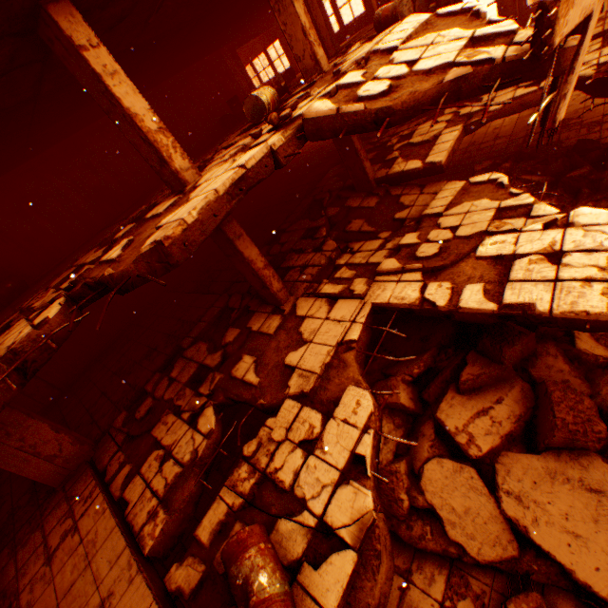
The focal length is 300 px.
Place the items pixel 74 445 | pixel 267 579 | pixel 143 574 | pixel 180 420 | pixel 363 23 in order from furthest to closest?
pixel 363 23 > pixel 74 445 > pixel 180 420 > pixel 143 574 > pixel 267 579

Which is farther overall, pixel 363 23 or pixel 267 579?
pixel 363 23

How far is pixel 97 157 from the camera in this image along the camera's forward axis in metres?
10.8

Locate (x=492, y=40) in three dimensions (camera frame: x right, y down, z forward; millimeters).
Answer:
(2639, -3689, 4254)

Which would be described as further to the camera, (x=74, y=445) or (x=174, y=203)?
(x=74, y=445)

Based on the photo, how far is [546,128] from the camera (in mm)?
4395

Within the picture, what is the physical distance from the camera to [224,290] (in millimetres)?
9250

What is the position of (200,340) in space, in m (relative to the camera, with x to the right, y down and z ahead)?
(-2.75, 0.98, 8.11)

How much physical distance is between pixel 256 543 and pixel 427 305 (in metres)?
3.96

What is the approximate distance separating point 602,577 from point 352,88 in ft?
24.1

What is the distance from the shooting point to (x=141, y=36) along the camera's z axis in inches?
268

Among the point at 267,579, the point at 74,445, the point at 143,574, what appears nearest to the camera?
the point at 267,579

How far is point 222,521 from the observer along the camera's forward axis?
163 inches

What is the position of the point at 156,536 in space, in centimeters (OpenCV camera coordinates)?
(-219, 344, 450)

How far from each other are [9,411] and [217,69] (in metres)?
15.1

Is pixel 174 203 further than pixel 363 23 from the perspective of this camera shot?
No

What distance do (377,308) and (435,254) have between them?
147cm

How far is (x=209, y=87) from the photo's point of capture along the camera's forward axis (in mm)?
13578

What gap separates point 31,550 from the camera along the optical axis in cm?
557

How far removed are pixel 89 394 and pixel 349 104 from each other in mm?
10122

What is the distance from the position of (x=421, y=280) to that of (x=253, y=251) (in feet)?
11.0

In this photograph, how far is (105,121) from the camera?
1091 cm

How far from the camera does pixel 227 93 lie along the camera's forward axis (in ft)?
46.6
